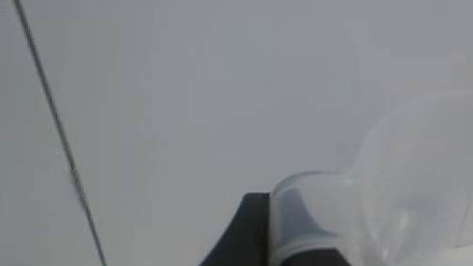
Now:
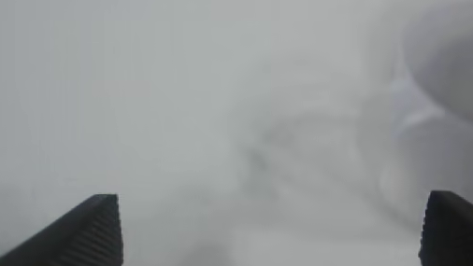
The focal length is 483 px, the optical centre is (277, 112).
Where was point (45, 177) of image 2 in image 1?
out of view
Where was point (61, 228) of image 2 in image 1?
on the gripper
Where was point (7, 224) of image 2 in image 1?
out of view
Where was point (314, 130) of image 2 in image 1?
out of view
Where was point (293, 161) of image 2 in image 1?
out of view
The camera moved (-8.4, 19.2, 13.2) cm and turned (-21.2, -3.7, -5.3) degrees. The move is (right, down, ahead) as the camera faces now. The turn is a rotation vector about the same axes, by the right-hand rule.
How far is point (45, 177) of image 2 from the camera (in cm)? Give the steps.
Match in image 1: out of view, so can't triangulate
Depth by eye ≈ 23.8 cm
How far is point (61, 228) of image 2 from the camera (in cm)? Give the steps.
Match in image 1: it moves with the camera, so can't triangulate
Depth by eye ≈ 9.9 cm
